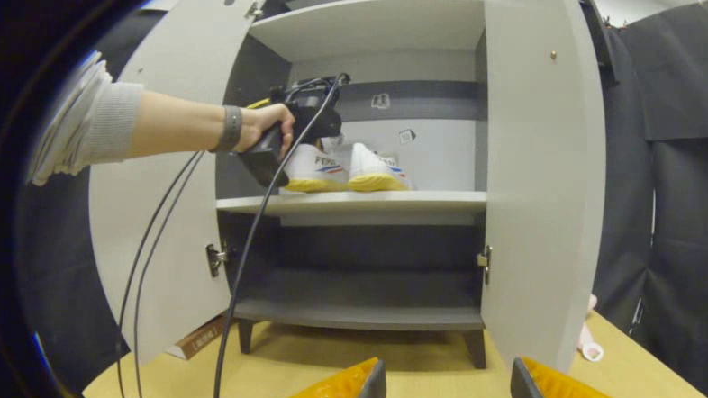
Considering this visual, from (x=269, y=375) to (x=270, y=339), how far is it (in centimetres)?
15.5

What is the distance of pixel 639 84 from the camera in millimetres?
649

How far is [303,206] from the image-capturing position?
0.51 meters

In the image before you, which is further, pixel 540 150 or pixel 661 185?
pixel 661 185

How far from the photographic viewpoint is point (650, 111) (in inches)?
23.92

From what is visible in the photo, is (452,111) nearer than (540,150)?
No

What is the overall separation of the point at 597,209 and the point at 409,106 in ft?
1.98

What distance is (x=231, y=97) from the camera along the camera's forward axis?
1.764 feet

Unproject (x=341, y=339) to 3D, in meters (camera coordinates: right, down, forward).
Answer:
(-0.046, 0.353, 0.588)

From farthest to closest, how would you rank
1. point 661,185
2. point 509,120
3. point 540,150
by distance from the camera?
point 661,185
point 509,120
point 540,150

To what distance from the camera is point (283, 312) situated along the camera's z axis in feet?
1.66

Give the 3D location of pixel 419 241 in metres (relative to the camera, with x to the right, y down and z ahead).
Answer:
(0.159, 0.118, 0.688)

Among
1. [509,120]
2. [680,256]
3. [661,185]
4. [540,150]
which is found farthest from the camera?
[661,185]

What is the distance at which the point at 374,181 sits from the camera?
0.41 meters

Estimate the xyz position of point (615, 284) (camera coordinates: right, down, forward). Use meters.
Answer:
(0.947, 0.322, 0.697)

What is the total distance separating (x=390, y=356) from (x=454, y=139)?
561 millimetres

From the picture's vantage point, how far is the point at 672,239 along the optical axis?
1.715 feet

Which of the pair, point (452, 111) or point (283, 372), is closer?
point (283, 372)

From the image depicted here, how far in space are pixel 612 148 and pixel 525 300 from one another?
3.060 feet

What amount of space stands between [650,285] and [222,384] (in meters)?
1.39

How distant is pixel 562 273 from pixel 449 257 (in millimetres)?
538

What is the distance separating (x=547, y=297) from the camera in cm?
17.2

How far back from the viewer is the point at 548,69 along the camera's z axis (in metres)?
0.17
